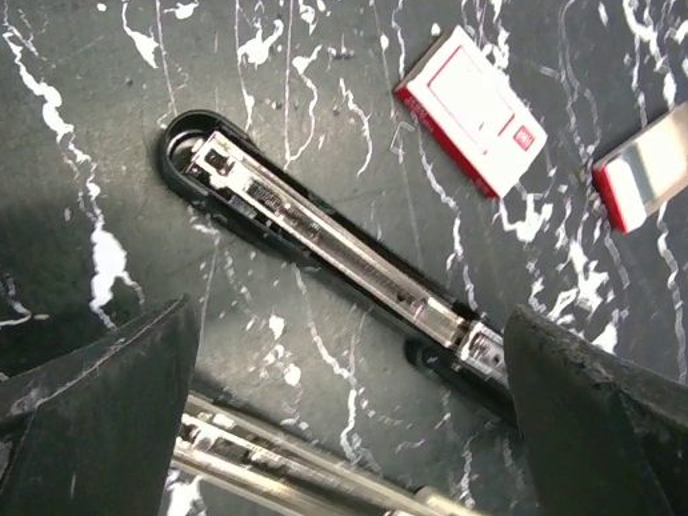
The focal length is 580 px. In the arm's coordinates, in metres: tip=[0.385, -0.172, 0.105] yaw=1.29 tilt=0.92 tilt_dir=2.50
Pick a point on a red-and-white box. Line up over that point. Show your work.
Red-and-white box: at (454, 91)
Where the gripper would land: (253, 281)
Gap right in the image ≈ 0.084 m
Gap up in the image ≈ 0.080 m
Image right, in the arm's axes = (cos(yaw), sin(yaw)) = (cos(1.29), sin(1.29)) = (0.277, 0.961)
Image up, in the arm's axes = (-sin(yaw), cos(yaw)) = (-0.961, 0.277)
Move = gap right * image right + gap up * image up = 0.084 * (0.277, 0.961) + 0.080 * (-0.961, 0.277) = (-0.054, 0.103) m
Target = tip + move = (0.385, -0.172) + (-0.054, 0.103) = (0.331, -0.069) m
Distance to move = sqrt((-0.054)^2 + 0.103^2) = 0.116 m
Lined up before the move (within 0.02 m)? 0.116 >= 0.02, so no
